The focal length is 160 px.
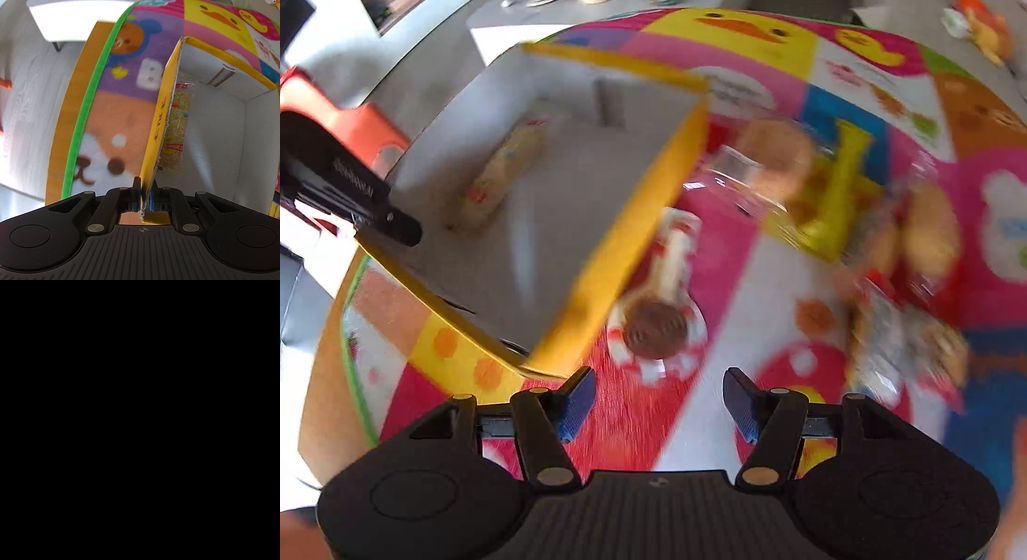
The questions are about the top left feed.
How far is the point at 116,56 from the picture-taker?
21.0 cm

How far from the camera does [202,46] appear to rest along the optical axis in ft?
0.49

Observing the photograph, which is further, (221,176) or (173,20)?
(173,20)

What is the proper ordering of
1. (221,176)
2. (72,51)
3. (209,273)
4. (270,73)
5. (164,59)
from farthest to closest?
1. (72,51)
2. (270,73)
3. (164,59)
4. (221,176)
5. (209,273)

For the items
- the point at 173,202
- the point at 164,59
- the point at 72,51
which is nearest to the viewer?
the point at 173,202

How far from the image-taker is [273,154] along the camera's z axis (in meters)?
0.14

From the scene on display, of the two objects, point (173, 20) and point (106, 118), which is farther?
point (173, 20)

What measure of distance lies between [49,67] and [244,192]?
93.7cm

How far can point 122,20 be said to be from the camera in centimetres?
22.2

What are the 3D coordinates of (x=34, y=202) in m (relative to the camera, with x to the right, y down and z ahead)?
(-0.511, 0.298, 0.615)

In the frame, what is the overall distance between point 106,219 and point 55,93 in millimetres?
790

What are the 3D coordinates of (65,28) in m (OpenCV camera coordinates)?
(-0.311, -0.460, 0.495)

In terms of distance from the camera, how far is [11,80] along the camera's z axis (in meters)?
0.67

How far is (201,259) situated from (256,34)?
53.5 centimetres

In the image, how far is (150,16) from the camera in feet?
0.75

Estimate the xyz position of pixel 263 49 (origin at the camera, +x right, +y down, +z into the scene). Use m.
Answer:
(0.318, -0.239, 0.274)

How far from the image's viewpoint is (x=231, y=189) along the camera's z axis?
0.631 feet

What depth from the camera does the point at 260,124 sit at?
0.17 metres

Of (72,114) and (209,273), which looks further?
(72,114)

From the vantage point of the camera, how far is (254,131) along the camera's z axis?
0.18 m

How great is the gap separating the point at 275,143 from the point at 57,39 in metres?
0.83

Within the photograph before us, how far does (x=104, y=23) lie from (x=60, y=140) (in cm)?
20.7

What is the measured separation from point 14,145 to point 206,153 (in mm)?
841
